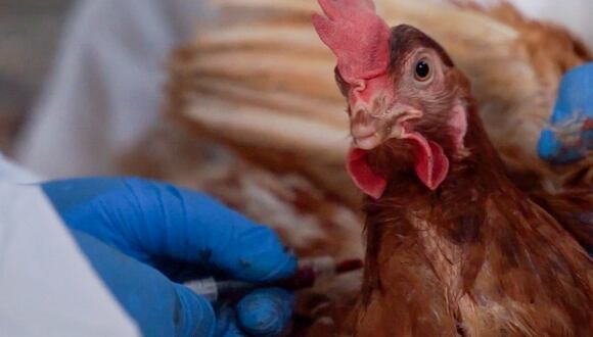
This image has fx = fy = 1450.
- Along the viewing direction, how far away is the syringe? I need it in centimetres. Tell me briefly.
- In this image, the depth of the syringe is roughly 59.5 cm.
